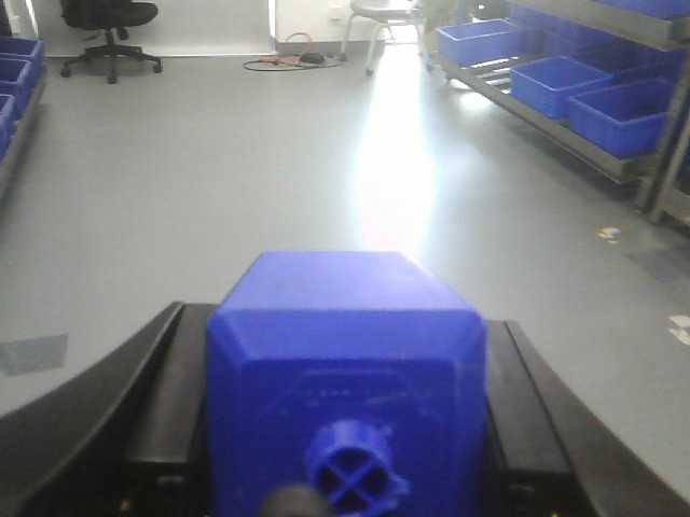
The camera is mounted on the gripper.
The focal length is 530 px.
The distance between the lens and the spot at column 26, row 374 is 1.4 meters.
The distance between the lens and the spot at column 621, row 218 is 2.2 meters.
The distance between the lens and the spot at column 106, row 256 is 1.8 meters.
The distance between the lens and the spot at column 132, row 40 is 3.8 meters.
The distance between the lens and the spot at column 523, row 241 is 2.0 meters.
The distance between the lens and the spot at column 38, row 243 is 1.9 meters.
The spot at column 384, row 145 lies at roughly 2.7 meters from the camera.
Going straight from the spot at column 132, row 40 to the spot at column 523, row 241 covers 3.1 meters.
